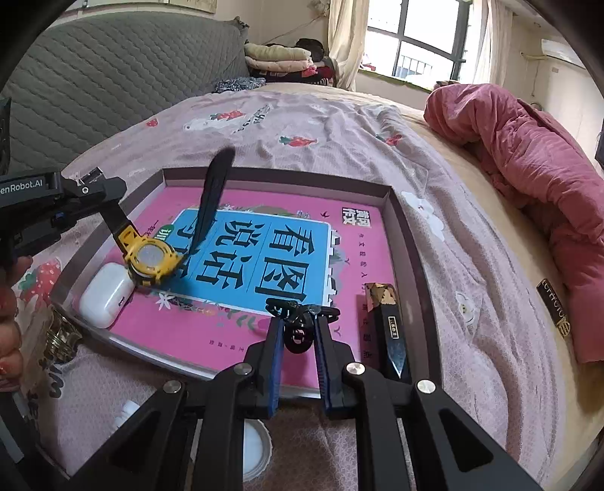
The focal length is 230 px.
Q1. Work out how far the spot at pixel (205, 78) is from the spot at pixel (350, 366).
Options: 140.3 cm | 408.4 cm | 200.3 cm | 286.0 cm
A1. 140.3 cm

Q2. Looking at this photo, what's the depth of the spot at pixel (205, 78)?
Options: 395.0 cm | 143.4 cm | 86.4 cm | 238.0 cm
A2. 86.4 cm

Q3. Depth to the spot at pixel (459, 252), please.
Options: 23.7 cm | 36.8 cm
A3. 23.7 cm

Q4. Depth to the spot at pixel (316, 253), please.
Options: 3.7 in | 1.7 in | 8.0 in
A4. 8.0 in

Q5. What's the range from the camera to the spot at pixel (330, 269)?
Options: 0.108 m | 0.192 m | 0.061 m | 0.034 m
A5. 0.192 m

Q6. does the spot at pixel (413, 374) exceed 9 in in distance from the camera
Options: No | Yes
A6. No

